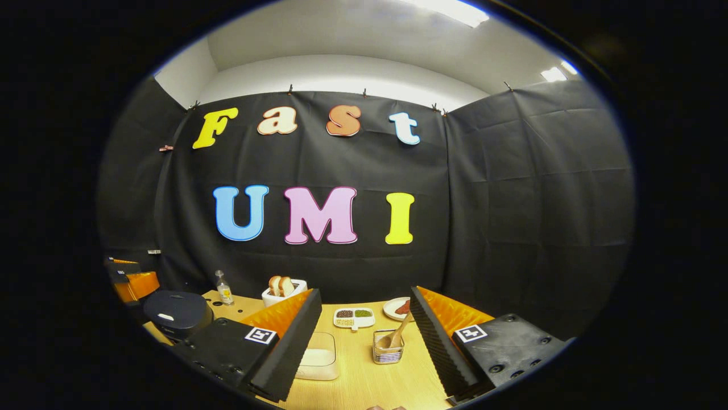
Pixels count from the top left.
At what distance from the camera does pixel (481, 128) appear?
Around 102.6 cm.
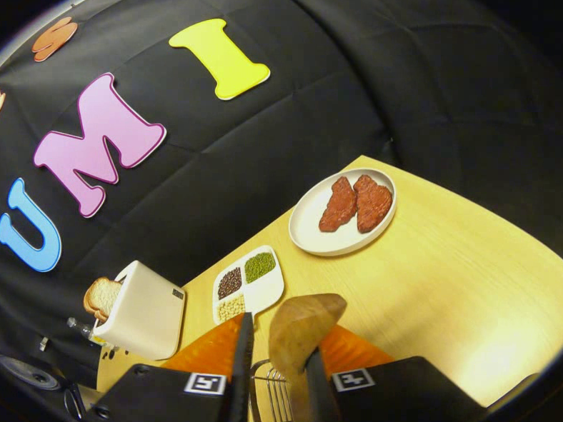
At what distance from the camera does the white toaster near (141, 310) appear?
Around 34.2 cm.
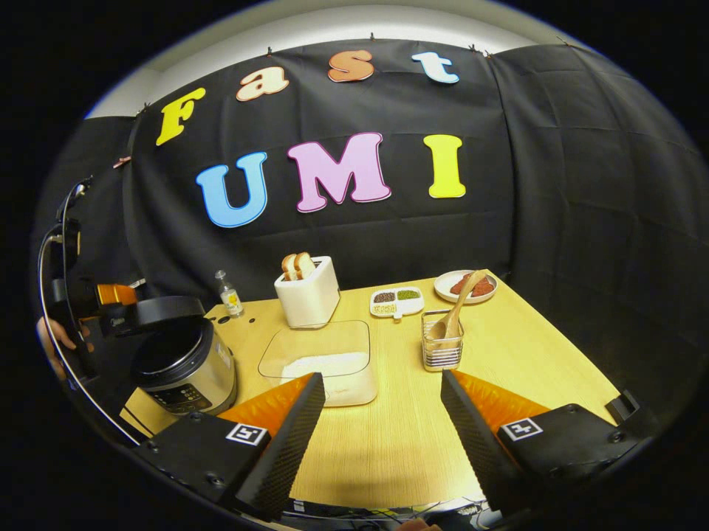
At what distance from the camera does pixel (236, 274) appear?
Around 91.2 cm.
